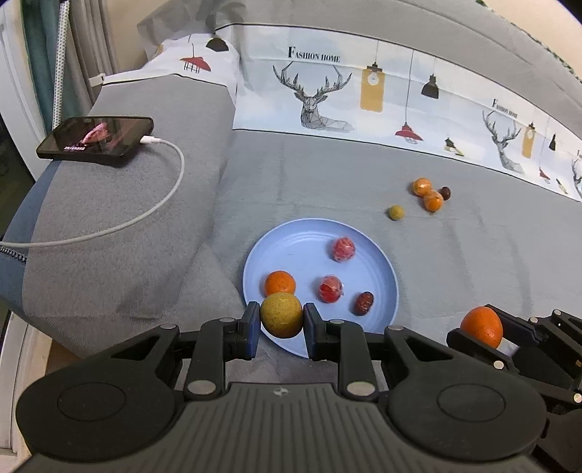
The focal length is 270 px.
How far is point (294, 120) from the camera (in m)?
0.574
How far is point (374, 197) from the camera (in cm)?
45.7
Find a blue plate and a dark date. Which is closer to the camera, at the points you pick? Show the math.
Blue plate: at (291, 251), depth ~ 36.6 cm
Dark date: at (364, 303), depth ~ 31.9 cm
Compare the depths: 31.9 < 36.6
Answer: dark date
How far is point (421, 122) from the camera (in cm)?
59.8
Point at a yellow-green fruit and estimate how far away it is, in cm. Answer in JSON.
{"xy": [281, 315], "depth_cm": 13.2}
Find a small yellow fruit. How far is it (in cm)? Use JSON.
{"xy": [395, 212], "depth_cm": 42.3}
